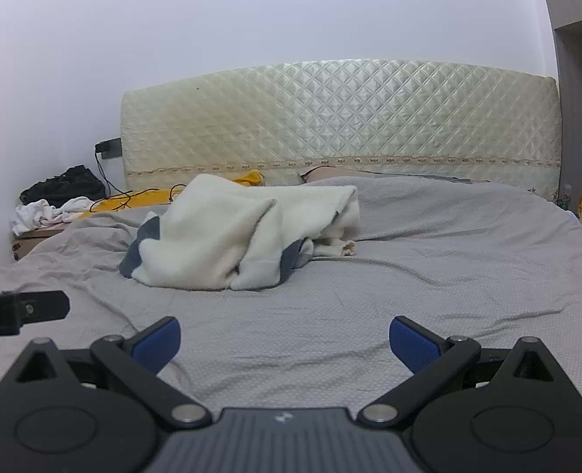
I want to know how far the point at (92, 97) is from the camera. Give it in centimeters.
~124.5 centimeters.
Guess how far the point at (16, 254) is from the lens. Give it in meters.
~1.003 meters.
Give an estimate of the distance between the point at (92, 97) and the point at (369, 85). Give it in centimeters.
~124.7 centimeters.
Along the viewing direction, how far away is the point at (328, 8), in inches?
~40.7 inches.
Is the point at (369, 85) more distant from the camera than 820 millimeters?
Yes.
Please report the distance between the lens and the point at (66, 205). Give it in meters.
~1.097 meters.
